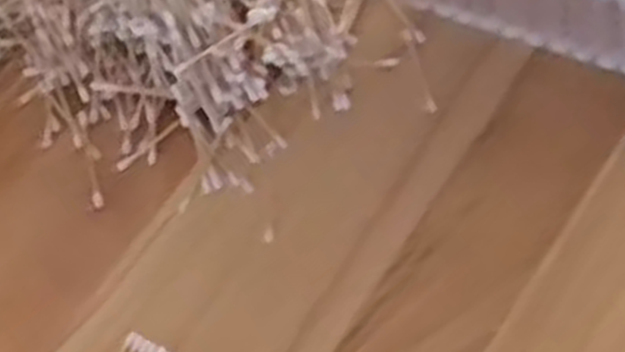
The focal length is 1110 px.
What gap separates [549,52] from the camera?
2.361 ft

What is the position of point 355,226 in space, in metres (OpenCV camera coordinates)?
(0.026, 0.031, 0.673)

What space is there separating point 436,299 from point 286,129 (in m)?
0.15

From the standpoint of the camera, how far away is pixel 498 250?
2.110 ft

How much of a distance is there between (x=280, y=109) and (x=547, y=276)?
7.91 inches

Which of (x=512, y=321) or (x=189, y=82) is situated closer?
(x=512, y=321)

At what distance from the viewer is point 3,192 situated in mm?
686

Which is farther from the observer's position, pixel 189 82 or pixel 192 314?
pixel 189 82

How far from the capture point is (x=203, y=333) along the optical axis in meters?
0.63

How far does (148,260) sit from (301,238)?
0.09m

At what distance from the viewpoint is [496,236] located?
2.126ft

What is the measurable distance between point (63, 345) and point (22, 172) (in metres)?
0.13

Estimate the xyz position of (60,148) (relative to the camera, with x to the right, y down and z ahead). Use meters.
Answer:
(-0.160, -0.017, 0.704)

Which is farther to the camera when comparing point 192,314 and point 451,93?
point 451,93

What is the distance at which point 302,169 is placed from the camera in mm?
692

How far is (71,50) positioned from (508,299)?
12.50 inches

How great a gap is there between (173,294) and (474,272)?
0.574 feet

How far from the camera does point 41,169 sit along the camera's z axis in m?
0.69

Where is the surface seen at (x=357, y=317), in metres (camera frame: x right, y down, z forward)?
(0.026, 0.082, 0.639)

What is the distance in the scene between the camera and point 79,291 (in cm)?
64.4

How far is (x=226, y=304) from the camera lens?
639mm
